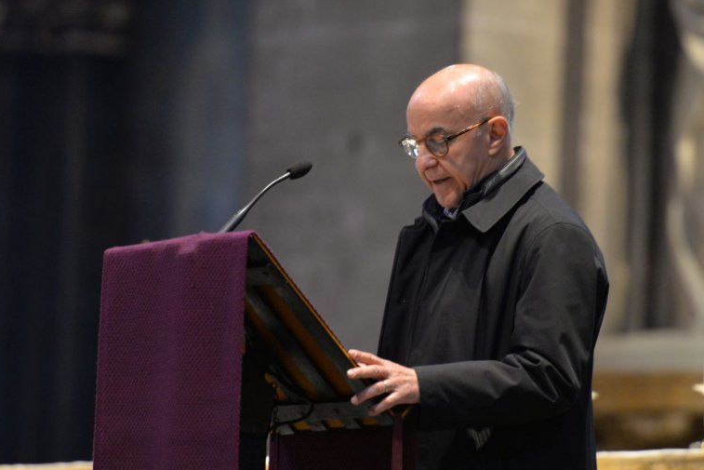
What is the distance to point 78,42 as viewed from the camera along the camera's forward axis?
78.0 feet

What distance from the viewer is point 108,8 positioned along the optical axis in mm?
23752

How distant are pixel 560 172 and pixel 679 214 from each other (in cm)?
53

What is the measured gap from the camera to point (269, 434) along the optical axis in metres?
7.84

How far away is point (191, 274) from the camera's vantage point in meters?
7.39

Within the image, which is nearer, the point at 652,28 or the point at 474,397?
the point at 474,397

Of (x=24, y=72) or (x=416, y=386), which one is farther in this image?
(x=24, y=72)

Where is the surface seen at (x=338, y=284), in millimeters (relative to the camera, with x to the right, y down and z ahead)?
(-61, 214, 19160)

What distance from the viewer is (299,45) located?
19.8 m

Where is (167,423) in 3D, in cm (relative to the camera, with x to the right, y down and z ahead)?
(-31, 32, 746)

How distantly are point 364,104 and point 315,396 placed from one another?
1175 cm

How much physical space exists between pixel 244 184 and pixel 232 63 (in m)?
2.45

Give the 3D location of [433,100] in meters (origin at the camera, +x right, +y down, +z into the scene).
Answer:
(0.14, -0.23, 7.62)

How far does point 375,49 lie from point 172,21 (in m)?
4.19

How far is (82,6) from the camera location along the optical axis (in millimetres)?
23629

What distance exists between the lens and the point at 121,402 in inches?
302

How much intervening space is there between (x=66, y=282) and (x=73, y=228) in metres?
0.33

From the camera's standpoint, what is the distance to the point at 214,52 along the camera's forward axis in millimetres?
22650

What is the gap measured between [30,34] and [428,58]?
547cm

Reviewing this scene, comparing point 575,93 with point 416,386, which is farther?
point 575,93

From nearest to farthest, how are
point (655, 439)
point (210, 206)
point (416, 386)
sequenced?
point (416, 386) < point (655, 439) < point (210, 206)

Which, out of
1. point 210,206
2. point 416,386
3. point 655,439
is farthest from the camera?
point 210,206

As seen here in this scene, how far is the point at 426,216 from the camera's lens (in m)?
7.94
